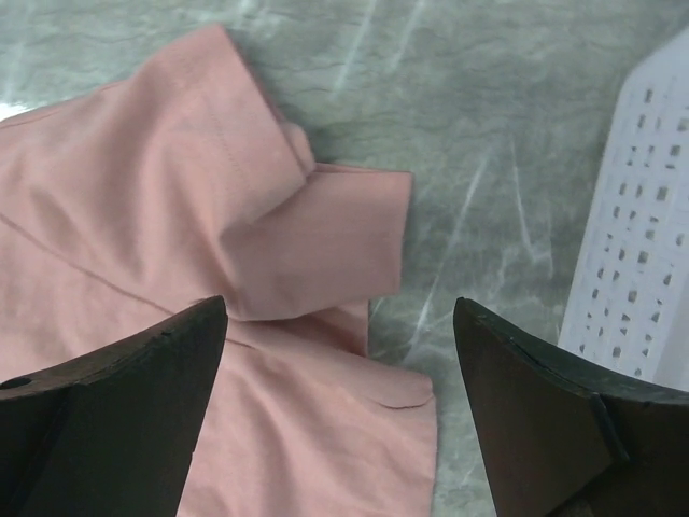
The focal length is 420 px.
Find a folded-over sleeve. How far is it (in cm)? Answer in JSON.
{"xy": [158, 180], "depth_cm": 15.4}
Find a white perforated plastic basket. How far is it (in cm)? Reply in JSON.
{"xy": [626, 323], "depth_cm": 19.3}
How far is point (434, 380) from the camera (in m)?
0.21
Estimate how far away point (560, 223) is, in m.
0.19
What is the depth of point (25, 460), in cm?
6.1
